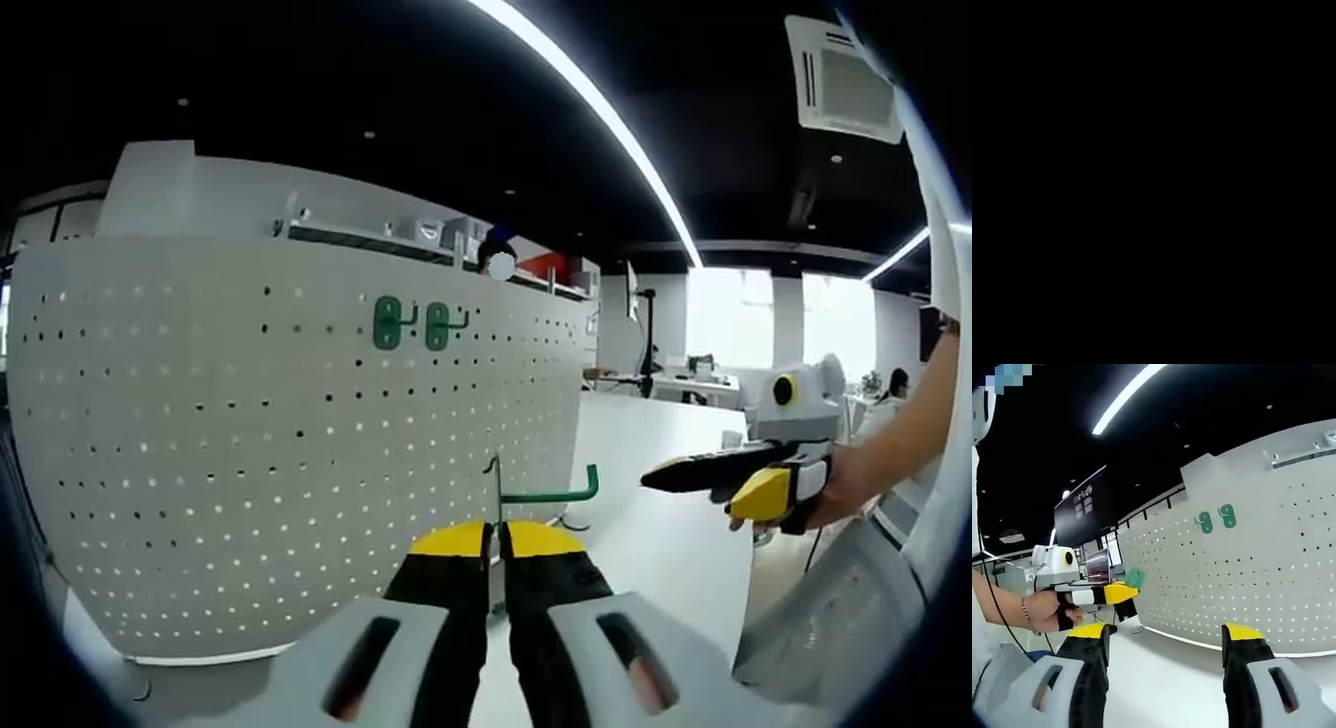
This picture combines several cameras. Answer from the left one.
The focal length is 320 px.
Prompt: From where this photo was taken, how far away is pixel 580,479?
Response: Depth: 0.70 metres.

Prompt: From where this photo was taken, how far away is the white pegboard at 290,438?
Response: Depth: 0.20 metres.

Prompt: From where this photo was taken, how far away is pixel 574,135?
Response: Depth: 2.19 metres.

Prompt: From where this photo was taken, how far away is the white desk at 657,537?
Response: Depth: 0.43 metres.

